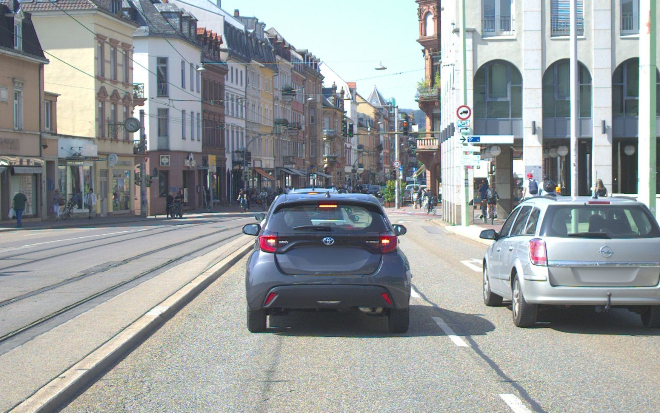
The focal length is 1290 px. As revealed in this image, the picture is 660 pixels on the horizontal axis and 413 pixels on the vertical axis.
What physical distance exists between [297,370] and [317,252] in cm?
248

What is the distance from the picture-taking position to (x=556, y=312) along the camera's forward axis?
1398 centimetres

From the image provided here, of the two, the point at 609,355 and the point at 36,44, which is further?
the point at 36,44

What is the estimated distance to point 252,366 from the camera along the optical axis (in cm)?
1119

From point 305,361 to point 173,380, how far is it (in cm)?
143

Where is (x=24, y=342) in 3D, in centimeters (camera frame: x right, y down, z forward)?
(-290, 128, 1228)

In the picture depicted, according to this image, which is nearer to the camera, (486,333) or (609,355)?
(609,355)

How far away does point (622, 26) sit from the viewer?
175ft

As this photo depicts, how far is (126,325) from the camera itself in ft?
44.9

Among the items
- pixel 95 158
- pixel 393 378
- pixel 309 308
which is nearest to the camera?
pixel 393 378

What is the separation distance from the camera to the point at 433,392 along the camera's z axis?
32.0 feet

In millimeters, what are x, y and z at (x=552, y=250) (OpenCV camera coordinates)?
(2315, 454, 13479)

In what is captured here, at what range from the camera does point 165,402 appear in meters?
9.31

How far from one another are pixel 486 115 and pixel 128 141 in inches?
1256

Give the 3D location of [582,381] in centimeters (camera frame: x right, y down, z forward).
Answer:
(204, 141, 1049)

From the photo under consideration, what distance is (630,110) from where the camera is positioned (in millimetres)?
53902

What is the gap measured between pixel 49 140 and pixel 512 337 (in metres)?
55.2

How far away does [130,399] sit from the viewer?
940 centimetres

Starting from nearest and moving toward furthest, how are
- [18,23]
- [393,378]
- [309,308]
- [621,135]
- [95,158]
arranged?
[393,378] → [309,308] → [621,135] → [18,23] → [95,158]

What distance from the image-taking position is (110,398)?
31.0 feet

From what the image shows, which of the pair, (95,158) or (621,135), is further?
(95,158)

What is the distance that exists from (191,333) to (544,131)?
4131 centimetres

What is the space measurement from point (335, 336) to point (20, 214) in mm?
47071
